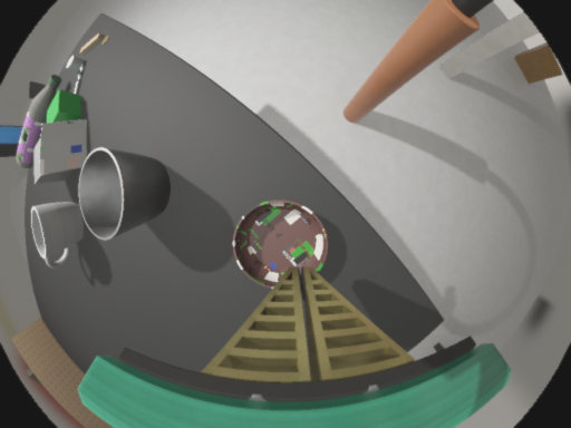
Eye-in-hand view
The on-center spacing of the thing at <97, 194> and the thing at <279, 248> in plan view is 149 millimetres.
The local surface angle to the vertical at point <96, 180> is 3 deg.
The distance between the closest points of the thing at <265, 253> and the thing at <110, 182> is 77 millimetres.
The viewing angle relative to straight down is 10 deg.
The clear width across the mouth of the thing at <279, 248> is 72 millimetres.
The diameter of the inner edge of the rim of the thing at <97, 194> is 69 millimetres.
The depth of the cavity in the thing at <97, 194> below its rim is 65 millimetres.
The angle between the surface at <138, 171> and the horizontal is 87 deg.
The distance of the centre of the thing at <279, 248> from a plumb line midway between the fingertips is 15 millimetres.
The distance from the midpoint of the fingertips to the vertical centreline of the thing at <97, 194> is 163 millimetres.
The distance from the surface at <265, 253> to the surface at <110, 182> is 175 millimetres.
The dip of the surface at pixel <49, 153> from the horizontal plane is 67 deg.
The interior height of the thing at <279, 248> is 20 millimetres.
